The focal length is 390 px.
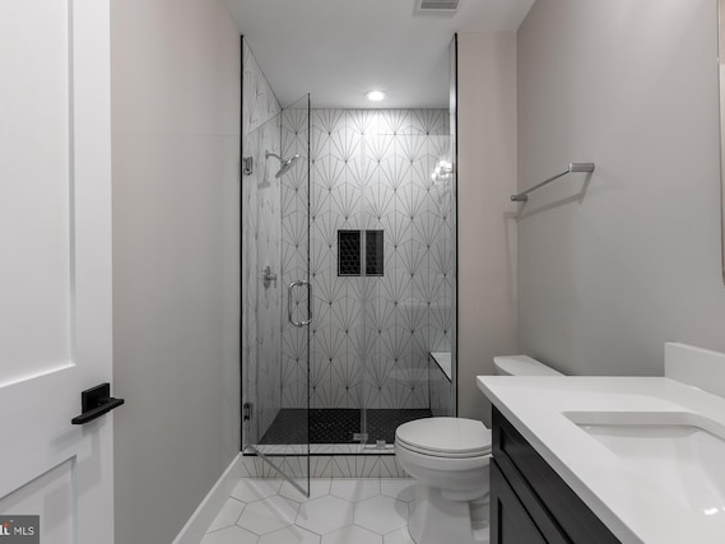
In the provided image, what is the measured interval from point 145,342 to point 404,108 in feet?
8.52

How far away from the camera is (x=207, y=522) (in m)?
1.80

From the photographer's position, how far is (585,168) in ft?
4.95

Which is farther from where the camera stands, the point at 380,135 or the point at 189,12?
the point at 380,135

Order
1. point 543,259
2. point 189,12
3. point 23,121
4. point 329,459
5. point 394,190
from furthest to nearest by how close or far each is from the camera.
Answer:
1. point 394,190
2. point 329,459
3. point 543,259
4. point 189,12
5. point 23,121

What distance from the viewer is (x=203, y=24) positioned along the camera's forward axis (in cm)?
177

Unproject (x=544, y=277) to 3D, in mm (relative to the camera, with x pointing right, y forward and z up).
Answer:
(901, 1950, -25)

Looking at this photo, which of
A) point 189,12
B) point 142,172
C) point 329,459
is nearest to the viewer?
point 142,172

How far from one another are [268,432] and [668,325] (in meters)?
1.99

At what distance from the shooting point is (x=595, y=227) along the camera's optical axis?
1.50 metres

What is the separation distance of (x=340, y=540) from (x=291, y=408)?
703 millimetres

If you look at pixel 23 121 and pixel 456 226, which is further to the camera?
pixel 456 226

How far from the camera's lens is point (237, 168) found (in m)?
2.25

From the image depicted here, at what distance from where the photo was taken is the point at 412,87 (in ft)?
9.29

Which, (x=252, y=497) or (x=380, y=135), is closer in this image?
(x=252, y=497)

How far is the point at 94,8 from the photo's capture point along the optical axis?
0.88 meters

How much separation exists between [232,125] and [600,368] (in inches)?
82.6

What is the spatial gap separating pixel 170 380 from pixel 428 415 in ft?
5.78

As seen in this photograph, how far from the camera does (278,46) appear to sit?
2.37m

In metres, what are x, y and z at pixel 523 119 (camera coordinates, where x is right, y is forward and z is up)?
(0.89, 2.18, 0.85)

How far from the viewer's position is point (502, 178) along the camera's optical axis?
2288 mm

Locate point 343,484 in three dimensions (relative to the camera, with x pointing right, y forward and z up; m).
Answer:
(-0.11, 2.24, -1.21)

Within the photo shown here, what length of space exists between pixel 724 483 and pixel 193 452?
1.74m
